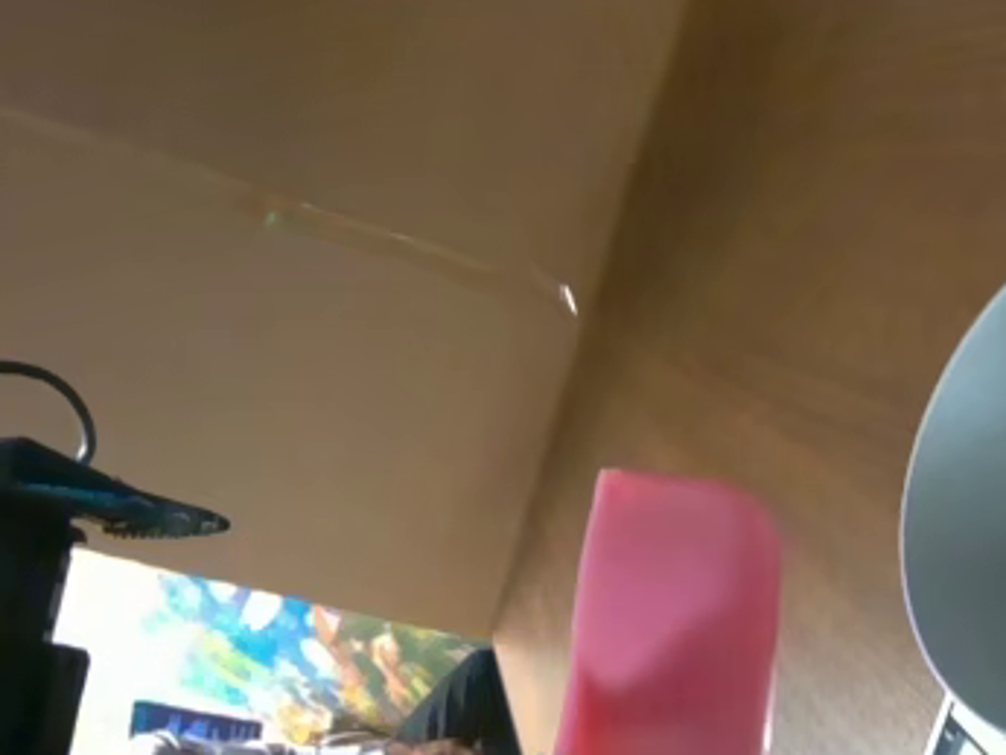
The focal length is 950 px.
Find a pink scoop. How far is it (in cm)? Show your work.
Position in the image: (666, 724)
Opposite edges: (573, 632), (773, 657)
Apparent size = sqrt((773 - 573)^2 + (657 - 632)^2) = 202 px
True size: about 2.3 cm
Distance from the camera = focal length * true size / apparent size = 950 * 2.3 / 202 = 10.8 cm
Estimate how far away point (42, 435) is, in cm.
93.7
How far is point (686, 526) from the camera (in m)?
0.113
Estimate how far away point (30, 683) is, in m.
0.355
